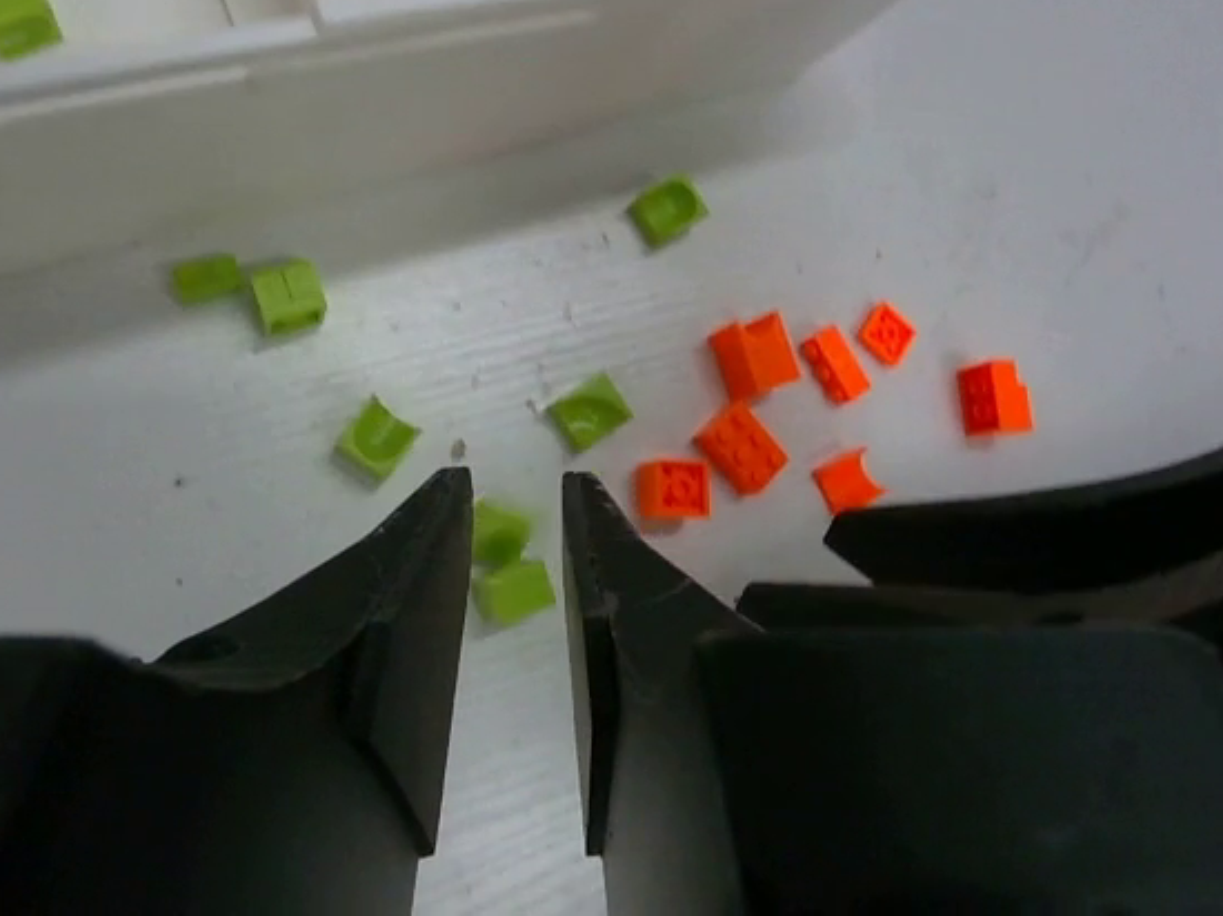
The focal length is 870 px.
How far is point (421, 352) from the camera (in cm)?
23.9
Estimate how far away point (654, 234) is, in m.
0.263
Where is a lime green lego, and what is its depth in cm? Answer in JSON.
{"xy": [10, 5], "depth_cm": 20.6}
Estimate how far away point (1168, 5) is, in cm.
37.5
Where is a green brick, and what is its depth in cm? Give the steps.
Position in the image: (514, 592)
Edges: (479, 606), (548, 580)
Span in pixels = sqrt((548 - 479)**2 + (606 - 580)**2) = 74 px
Physical span ~ 1.9 cm
Depth = focal length * physical span / span in pixels = 870 * 1.9 / 74 = 22.3 cm
